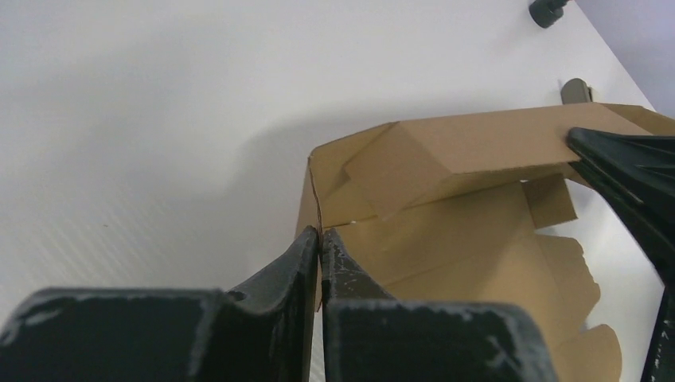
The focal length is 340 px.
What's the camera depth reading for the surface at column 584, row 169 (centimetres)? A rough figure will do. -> about 19 cm
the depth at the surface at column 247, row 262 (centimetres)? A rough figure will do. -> about 21 cm
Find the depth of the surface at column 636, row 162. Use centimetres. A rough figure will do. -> about 18 cm
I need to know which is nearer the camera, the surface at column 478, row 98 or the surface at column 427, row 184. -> the surface at column 427, row 184
